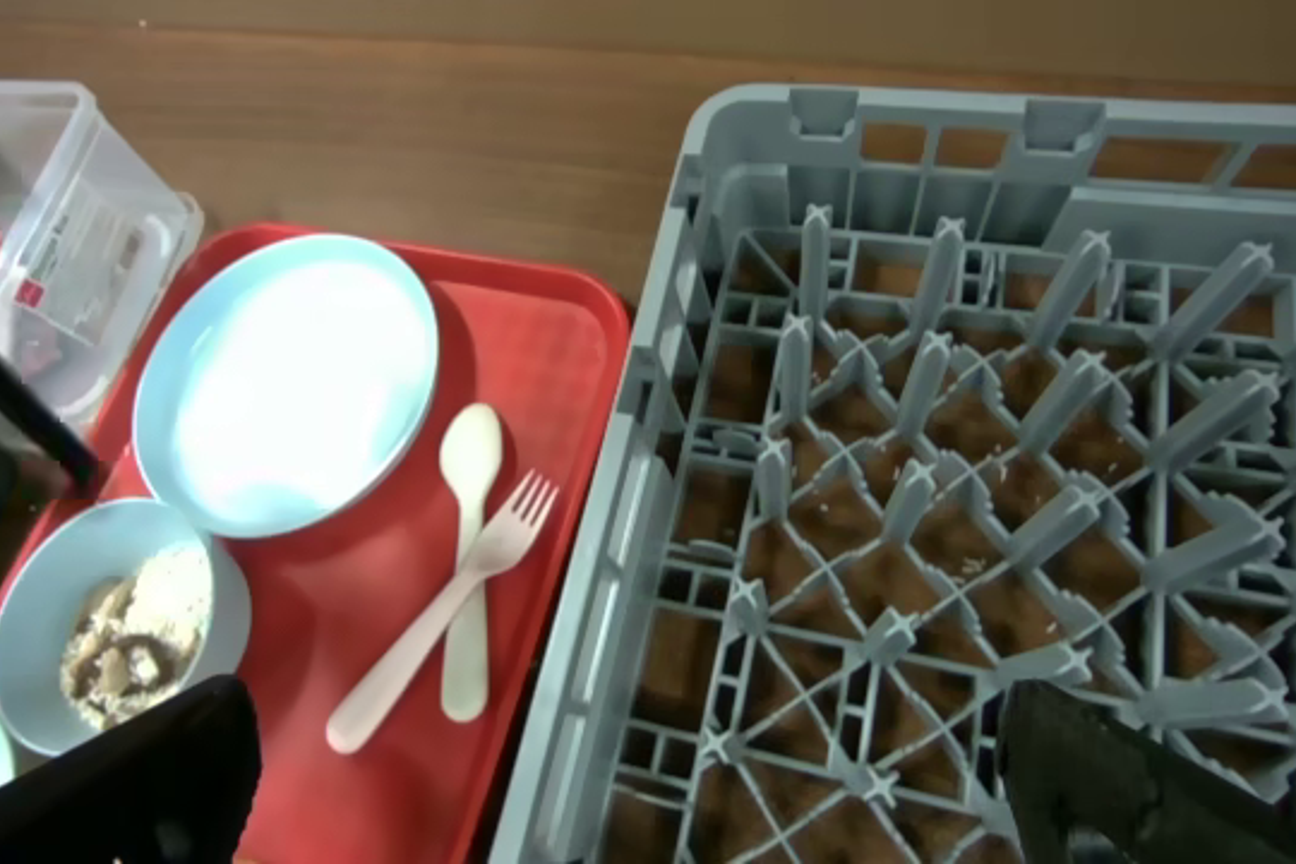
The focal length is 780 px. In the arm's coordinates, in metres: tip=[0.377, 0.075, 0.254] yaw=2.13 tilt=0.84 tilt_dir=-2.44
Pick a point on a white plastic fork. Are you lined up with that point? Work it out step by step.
White plastic fork: at (510, 531)
Going straight down, the gripper lands at: (717, 747)
Error right in the image ≈ -0.099 m
Error up in the image ≈ 0.098 m
Image right, in the arm's axes = (cos(yaw), sin(yaw)) = (cos(2.13), sin(2.13)) = (-0.531, 0.848)
Image up, in the arm's axes = (-sin(yaw), cos(yaw)) = (-0.848, -0.531)
Move = error right × image right + error up × image up = -0.099 × (-0.531, 0.848) + 0.098 × (-0.848, -0.531) = (-0.031, -0.136) m
New position = tip + move = (0.377, 0.075) + (-0.031, -0.136) = (0.346, -0.061) m
Length of the move = √((-0.031)² + (-0.136)²) = 0.139 m
Lined up (within 0.02 m)? 0.139 ≥ 0.02, so no
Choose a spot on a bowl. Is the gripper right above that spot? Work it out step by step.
Bowl: at (99, 548)
Going straight down, the gripper lands at: (717, 747)
Error right in the image ≈ -0.312 m
Error up in the image ≈ 0.093 m
Image right, in the arm's axes = (cos(yaw), sin(yaw)) = (cos(2.13), sin(2.13)) = (-0.531, 0.848)
Image up, in the arm's axes = (-sin(yaw), cos(yaw)) = (-0.848, -0.531)
Move = error right × image right + error up × image up = -0.312 × (-0.531, 0.848) + 0.093 × (-0.848, -0.531) = (0.087, -0.314) m
New position = tip + move = (0.377, 0.075) + (0.087, -0.314) = (0.464, -0.239) m
Length of the move = √(0.087² + (-0.314)²) = 0.326 m
Lined up (within 0.02 m)? 0.326 ≥ 0.02, so no
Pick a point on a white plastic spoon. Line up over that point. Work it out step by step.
White plastic spoon: at (474, 435)
Going straight down, the gripper lands at: (717, 747)
Error right in the image ≈ -0.122 m
Error up in the image ≈ 0.150 m
Image right, in the arm's axes = (cos(yaw), sin(yaw)) = (cos(2.13), sin(2.13)) = (-0.531, 0.848)
Image up, in the arm's axes = (-sin(yaw), cos(yaw)) = (-0.848, -0.531)
Move = error right × image right + error up × image up = -0.122 × (-0.531, 0.848) + 0.150 × (-0.848, -0.531) = (-0.062, -0.183) m
New position = tip + move = (0.377, 0.075) + (-0.062, -0.183) = (0.315, -0.108) m
Length of the move = √((-0.062)² + (-0.183)²) = 0.193 m
Lined up to begin with (within 0.02 m)? 0.193 ≥ 0.02, so no
